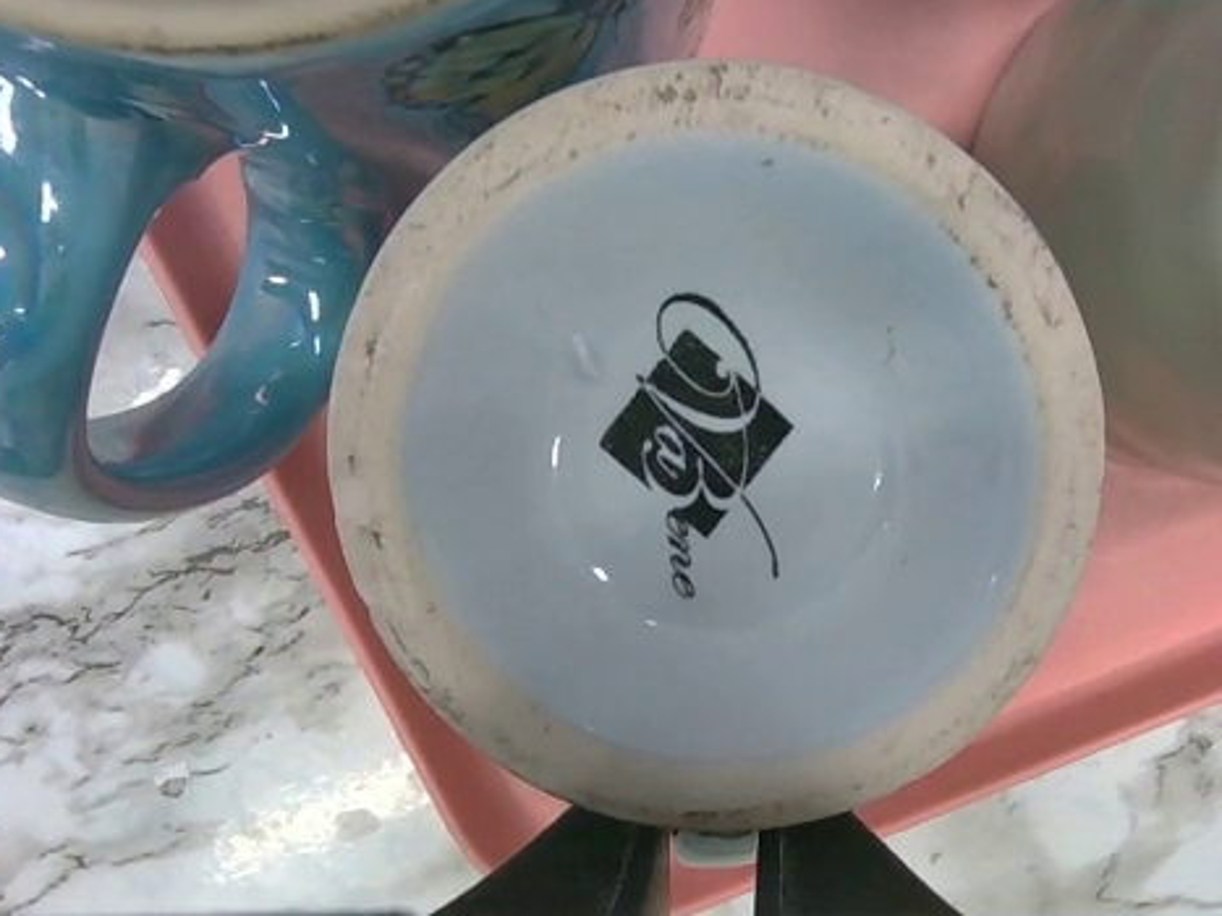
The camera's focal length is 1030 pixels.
- The small cup at (718, 430) less wide than 8.1 cm? (yes/no)
- yes
- The pink tray at (1218, 590) from the small cup at (718, 430), distance (cm)? Tell me briefly.
- It's about 14.4 cm.
- Can you tell me whether the blue mug at (85, 92) or the pink tray at (1218, 590) is closer to the camera? Tell me briefly.
- It looks like the blue mug is nearer.
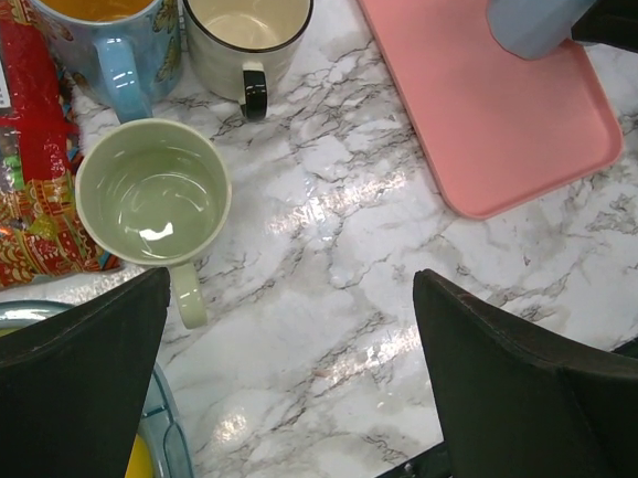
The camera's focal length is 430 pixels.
- The green mug at (152, 183) from the blue cup at (123, 62), distance (cm)? Tell me briefly.
- It's about 10.6 cm.
- Can you tell me whether the green mug at (152, 183) or the handle at (130, 103) is closer to the camera? Tell me briefly.
- It looks like the handle is nearer.
